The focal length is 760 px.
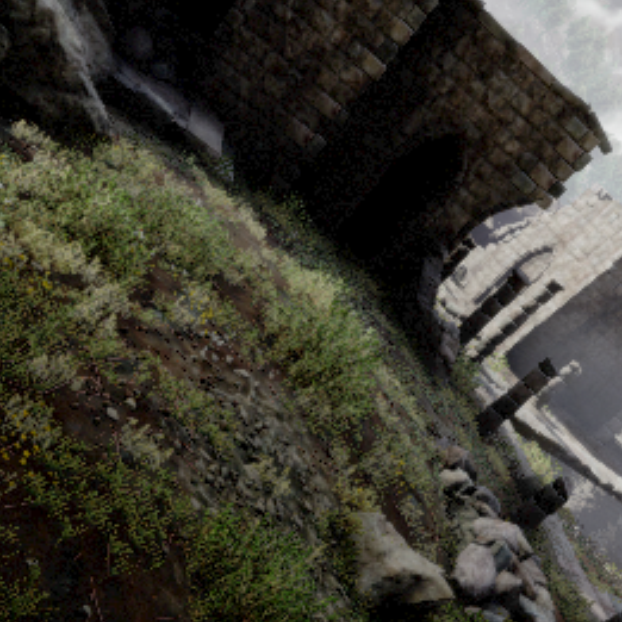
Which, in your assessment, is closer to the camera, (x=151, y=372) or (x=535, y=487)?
(x=151, y=372)

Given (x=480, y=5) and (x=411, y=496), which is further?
(x=480, y=5)

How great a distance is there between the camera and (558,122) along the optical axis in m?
19.6

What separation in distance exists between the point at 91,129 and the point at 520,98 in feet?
37.0

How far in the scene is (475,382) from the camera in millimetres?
23155

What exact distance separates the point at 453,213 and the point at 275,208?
236 inches

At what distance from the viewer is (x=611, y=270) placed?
29.1 m

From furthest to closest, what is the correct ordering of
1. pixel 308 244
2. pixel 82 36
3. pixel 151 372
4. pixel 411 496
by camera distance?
1. pixel 308 244
2. pixel 82 36
3. pixel 411 496
4. pixel 151 372

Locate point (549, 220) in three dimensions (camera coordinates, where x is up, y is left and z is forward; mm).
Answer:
(3642, -10122, 33897)

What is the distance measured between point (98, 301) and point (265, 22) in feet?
36.6

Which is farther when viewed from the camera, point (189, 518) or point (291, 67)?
point (291, 67)

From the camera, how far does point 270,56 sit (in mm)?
17144

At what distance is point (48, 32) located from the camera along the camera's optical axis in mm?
10999

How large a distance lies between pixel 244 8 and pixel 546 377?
11.0m

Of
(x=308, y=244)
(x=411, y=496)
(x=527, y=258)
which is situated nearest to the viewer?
(x=411, y=496)

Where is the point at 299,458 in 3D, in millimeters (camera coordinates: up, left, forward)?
(-1705, 142, 8493)

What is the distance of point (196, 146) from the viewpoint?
50.9 ft

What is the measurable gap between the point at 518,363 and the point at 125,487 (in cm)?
2747

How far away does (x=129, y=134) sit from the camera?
13828mm

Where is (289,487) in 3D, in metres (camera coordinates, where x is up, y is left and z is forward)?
(-1.96, 0.24, 8.19)

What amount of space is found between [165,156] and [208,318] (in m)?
5.55

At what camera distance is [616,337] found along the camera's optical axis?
103 ft

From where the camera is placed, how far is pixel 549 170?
20.1 meters
